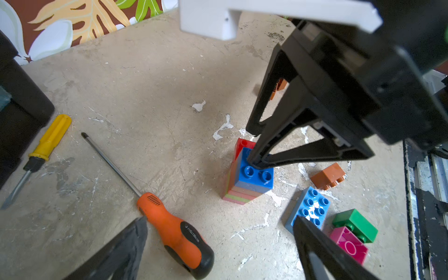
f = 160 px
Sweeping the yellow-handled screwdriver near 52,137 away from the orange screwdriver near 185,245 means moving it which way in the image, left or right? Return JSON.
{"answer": "left"}
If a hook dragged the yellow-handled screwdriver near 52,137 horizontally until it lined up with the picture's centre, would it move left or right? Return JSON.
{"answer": "right"}
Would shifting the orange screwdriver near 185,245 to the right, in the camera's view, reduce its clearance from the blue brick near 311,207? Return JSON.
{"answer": "yes"}
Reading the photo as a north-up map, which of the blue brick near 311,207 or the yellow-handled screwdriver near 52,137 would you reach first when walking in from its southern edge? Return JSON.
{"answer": "the blue brick"}
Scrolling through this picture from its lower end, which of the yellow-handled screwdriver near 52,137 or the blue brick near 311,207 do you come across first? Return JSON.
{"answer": "the blue brick"}
